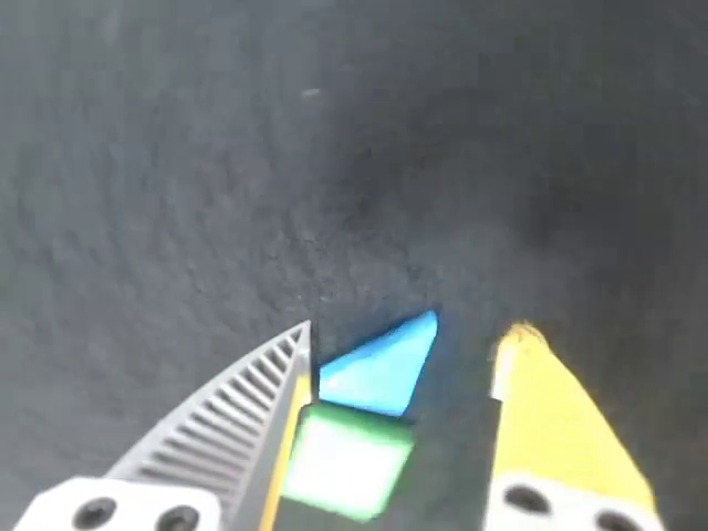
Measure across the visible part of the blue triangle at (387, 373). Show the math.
Physical span ≈ 2.5 cm
Opposite edges: (369, 340), (406, 408)
Span in pixels = sqrt((406 - 369)^2 + (408 - 340)^2) = 77 px
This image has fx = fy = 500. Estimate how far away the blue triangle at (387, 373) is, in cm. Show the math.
Distance = focal length * physical span / span in pixels = 500 * 2.5 / 77 = 16.2 cm
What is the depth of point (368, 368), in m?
0.153
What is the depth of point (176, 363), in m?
0.161
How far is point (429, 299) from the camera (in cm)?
15.2
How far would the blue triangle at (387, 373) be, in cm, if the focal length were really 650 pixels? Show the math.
Distance = focal length * physical span / span in pixels = 650 * 2.5 / 77 = 21.1 cm
